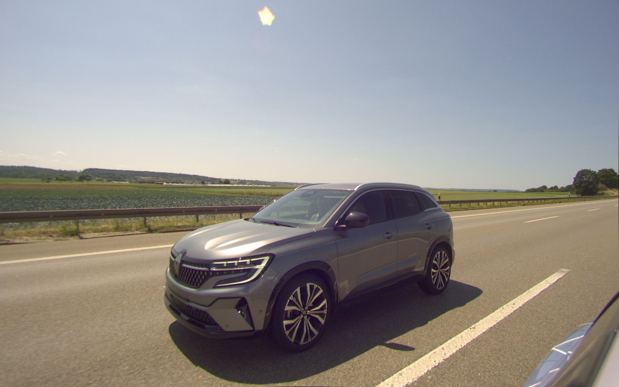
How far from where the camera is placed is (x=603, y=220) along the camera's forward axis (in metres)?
17.2

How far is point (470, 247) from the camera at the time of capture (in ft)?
27.7

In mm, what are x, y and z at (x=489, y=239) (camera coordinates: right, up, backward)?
(5754, -1491, -10001)

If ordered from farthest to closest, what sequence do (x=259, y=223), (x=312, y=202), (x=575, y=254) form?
(x=575, y=254), (x=312, y=202), (x=259, y=223)

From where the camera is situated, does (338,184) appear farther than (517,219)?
No

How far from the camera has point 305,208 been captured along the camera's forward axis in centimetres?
497

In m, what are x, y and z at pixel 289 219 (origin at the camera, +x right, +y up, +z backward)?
(-0.21, -0.39, -4.28)

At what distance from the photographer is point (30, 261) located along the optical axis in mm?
6827

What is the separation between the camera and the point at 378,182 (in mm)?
5208

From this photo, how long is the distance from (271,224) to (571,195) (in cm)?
6894

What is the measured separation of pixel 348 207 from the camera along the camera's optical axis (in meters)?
5.04

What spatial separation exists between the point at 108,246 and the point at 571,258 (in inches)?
449

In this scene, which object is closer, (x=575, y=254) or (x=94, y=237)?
(x=575, y=254)

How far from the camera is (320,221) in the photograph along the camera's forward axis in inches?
158

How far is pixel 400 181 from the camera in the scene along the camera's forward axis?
15.0 feet

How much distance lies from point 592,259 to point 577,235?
4.96m

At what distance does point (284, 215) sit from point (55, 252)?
6606mm

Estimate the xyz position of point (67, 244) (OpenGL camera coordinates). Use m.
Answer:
(-6.62, -1.46, -8.91)

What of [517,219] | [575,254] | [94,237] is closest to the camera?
[575,254]

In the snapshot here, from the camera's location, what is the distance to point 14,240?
904cm

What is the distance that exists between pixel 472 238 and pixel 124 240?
10.7 m

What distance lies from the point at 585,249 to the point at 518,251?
203 cm

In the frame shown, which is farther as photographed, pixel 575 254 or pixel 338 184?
pixel 575 254
